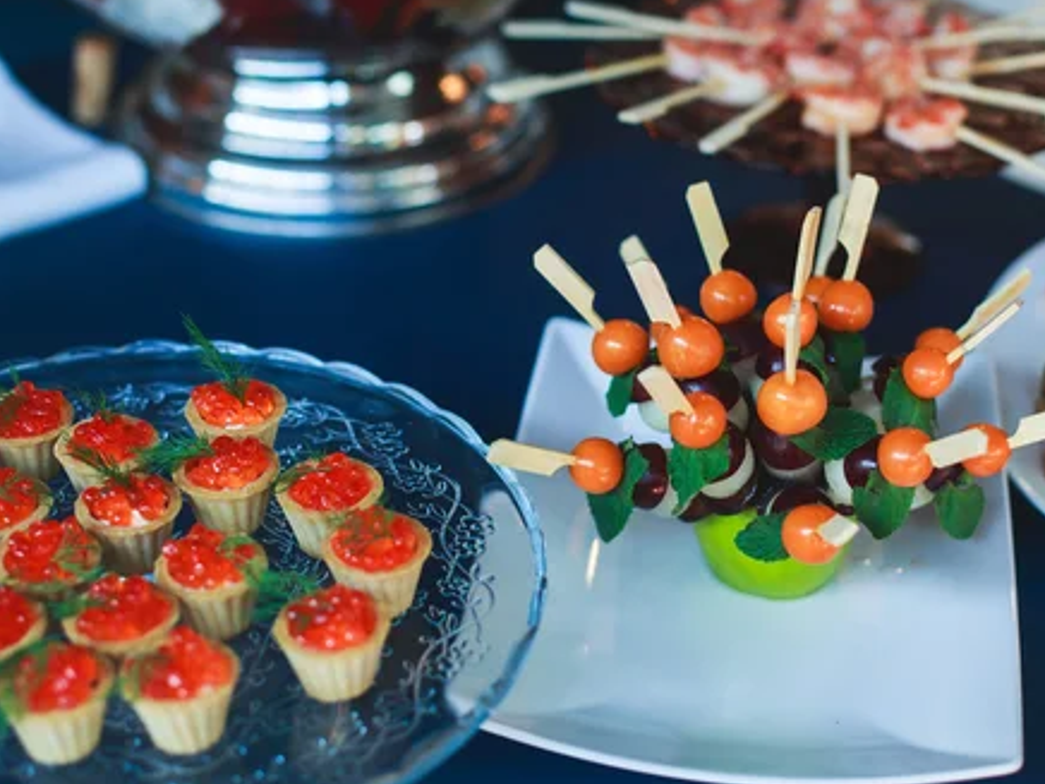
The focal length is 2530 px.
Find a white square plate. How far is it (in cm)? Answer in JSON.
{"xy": [753, 655], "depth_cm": 107.5}
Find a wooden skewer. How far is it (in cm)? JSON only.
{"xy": [660, 25], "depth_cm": 131.1}
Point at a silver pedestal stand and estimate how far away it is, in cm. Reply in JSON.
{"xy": [329, 137], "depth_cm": 138.8}
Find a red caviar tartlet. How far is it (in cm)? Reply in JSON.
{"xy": [56, 701], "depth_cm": 95.4}
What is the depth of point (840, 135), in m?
1.228
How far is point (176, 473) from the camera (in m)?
1.078
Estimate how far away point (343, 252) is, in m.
1.366
